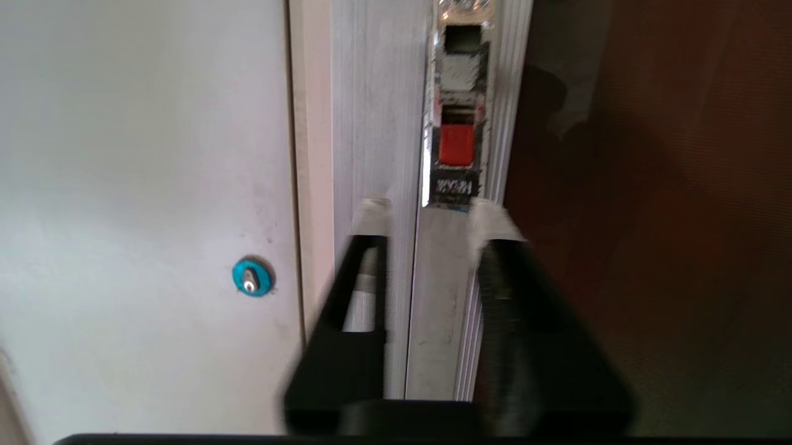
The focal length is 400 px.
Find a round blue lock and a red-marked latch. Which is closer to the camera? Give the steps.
Round blue lock: at (252, 277), depth: about 46.1 cm
Red-marked latch: at (456, 144), depth: about 13.1 cm
Depths: 13.1 < 46.1
Closer: red-marked latch
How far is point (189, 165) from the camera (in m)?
0.432
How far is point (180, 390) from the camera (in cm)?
54.7
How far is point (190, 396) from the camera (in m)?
0.548
